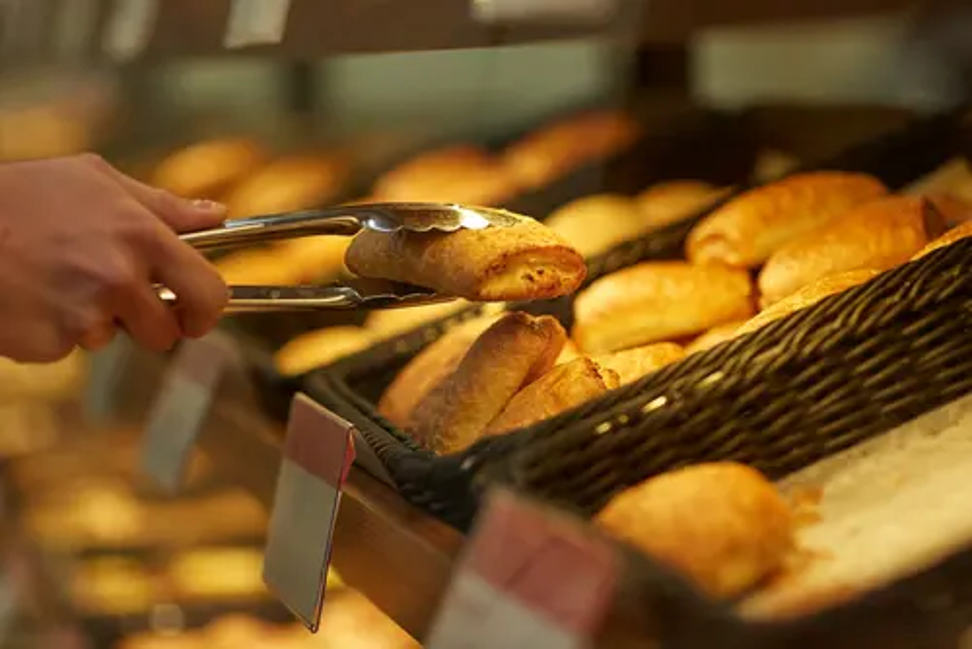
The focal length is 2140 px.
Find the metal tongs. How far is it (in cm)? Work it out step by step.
Position in the image: (341, 226)
Endpoints: (162, 288), (516, 222)
Span in the image = √((516 − 162)² + (288 − 222)²) = 360 px
True span ≈ 16.0 cm
Depth = focal length × true span ÷ span in the image = 2140 × 16.0 ÷ 360 = 95.1 cm
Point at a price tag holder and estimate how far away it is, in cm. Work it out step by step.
Position in the image: (308, 508)
Endpoints: (294, 613), (319, 405)
Span in the image = √((319 − 294)² + (613 − 405)²) = 209 px
True span ≈ 9.1 cm
Depth = focal length × true span ÷ span in the image = 2140 × 9.1 ÷ 209 = 93.2 cm
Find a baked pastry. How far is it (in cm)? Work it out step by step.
Position in the image: (473, 261)
Endpoints: (347, 255), (586, 267)
Span in the image = √((586 − 347)² + (267 − 255)²) = 239 px
True span ≈ 10.5 cm
Depth = focal length × true span ÷ span in the image = 2140 × 10.5 ÷ 239 = 94.0 cm
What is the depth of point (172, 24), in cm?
114.8
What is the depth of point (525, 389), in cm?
92.2
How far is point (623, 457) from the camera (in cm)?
83.1
